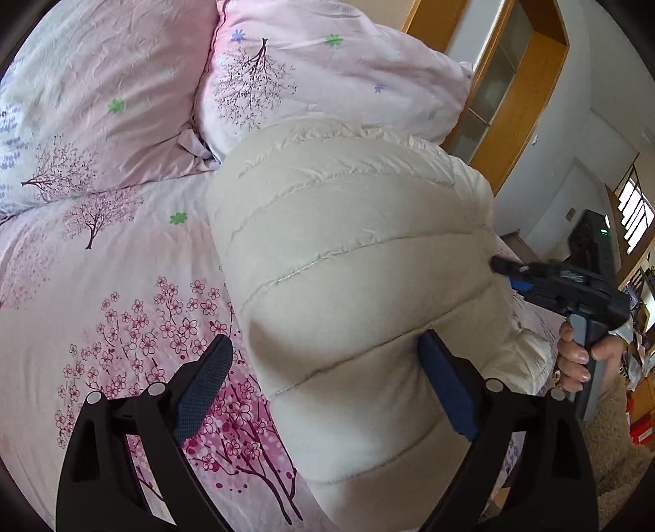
Can the camera see the pillows right now? Yes or no?
Yes.
Find a floral bedsheet. Give the pixel, then the depth in m.
122,286, 0.169 metres
Between the surface at 211,330 and the surface at 301,75, how far is it? I need it in m. Digits only.
0.343
